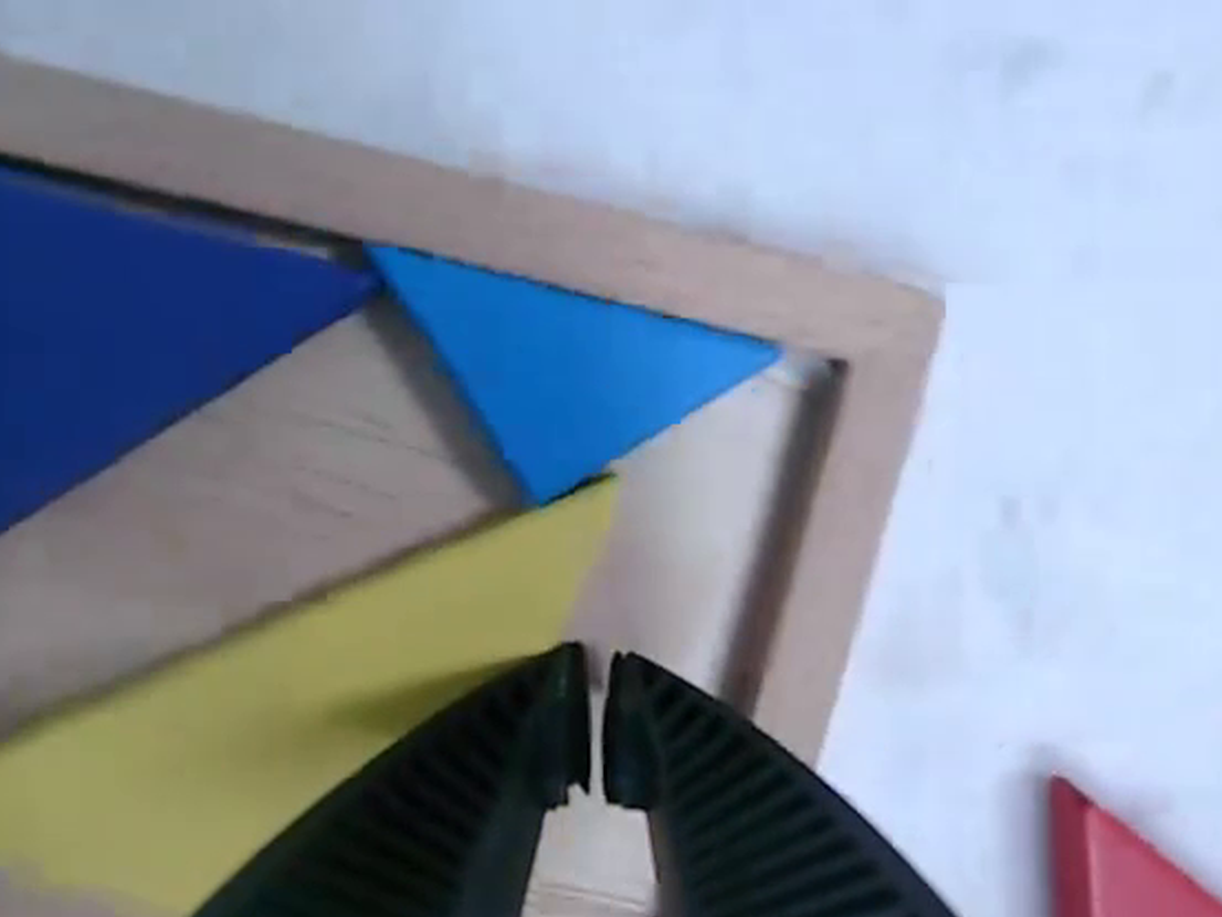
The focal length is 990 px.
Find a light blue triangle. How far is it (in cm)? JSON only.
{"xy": [555, 365], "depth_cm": 11.8}
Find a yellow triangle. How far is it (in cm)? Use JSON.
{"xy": [237, 754], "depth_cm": 12.5}
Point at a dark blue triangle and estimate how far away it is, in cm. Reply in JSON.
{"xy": [82, 356], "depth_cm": 11.2}
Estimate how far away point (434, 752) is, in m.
0.105
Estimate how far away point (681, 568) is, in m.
0.129
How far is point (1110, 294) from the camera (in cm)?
12.7
